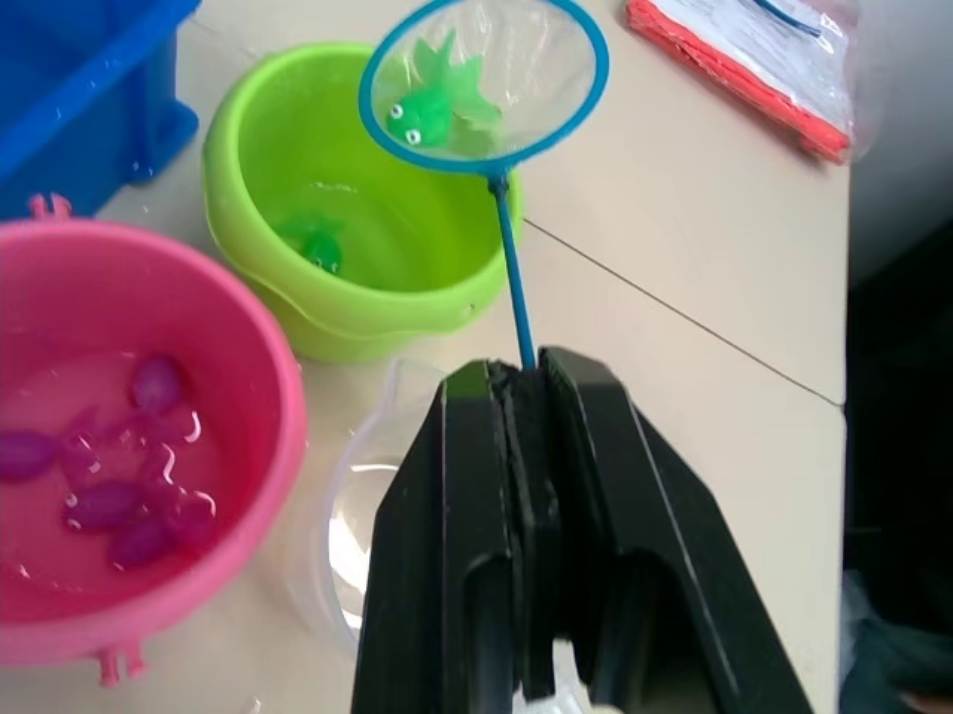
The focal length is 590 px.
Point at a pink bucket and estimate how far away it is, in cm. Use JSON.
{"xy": [134, 445], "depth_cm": 20.4}
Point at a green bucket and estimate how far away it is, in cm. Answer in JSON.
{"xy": [358, 225], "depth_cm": 27.1}
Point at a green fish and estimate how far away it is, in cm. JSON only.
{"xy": [432, 107], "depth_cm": 18.4}
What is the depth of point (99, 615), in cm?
13.3
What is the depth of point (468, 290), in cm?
20.3
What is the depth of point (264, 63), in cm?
20.2
